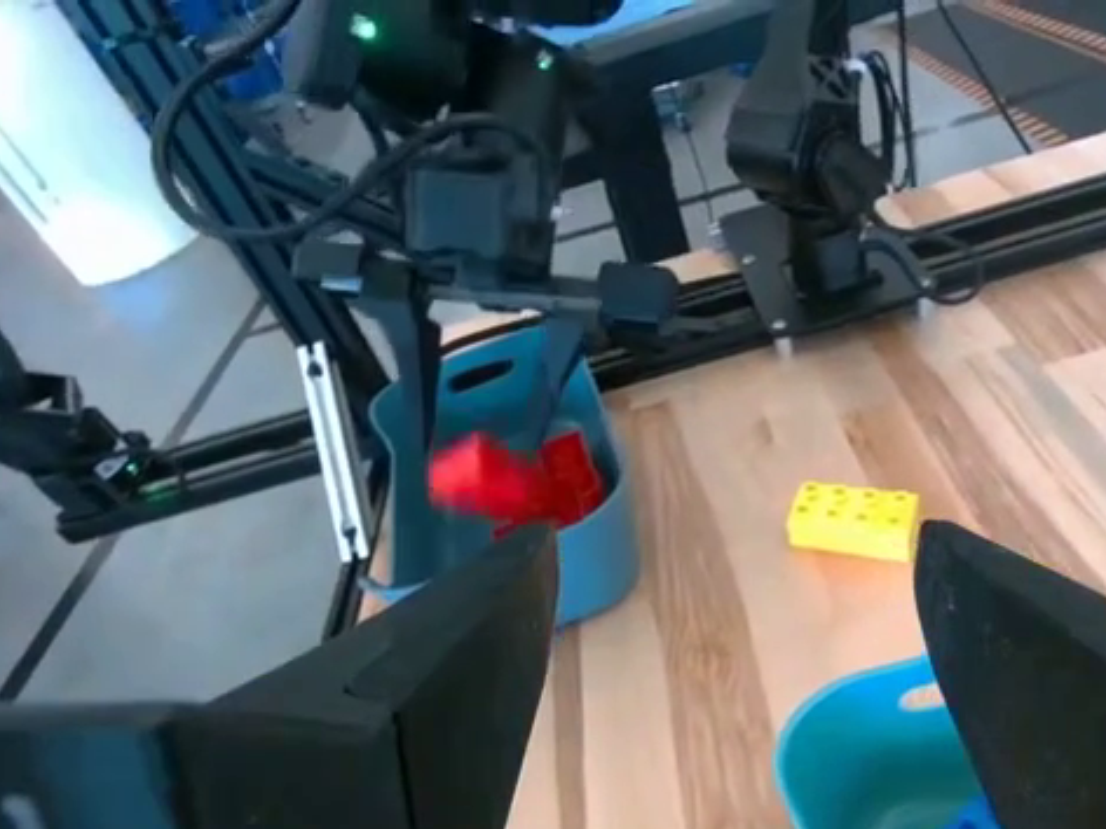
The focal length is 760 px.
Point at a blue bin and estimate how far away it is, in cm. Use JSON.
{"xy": [488, 373], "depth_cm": 52.8}
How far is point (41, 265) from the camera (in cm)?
440.8
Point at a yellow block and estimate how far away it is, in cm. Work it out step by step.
Pixel: (849, 518)
Edges: (848, 552), (857, 487)
Apparent size = √((857 - 848)² + (552 - 487)²) = 66 px
True size ≈ 3.5 cm
Distance = focal length × true size / apparent size = 760 × 3.5 / 66 = 40.3 cm
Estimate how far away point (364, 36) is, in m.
0.31
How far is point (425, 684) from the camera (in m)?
0.06
